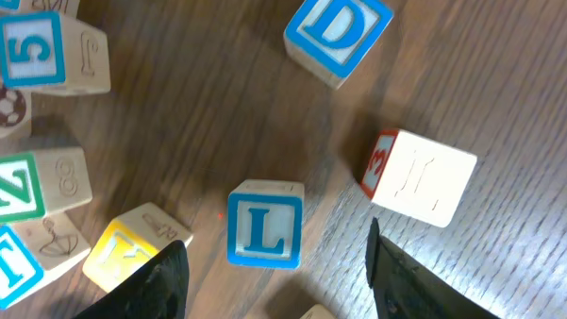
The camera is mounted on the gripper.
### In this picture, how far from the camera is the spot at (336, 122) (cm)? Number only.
14.7

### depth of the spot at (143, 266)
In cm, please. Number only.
7.4

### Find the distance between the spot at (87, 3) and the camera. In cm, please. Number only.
15.3

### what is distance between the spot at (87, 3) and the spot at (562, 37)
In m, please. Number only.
0.226

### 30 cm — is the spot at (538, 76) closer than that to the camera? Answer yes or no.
yes

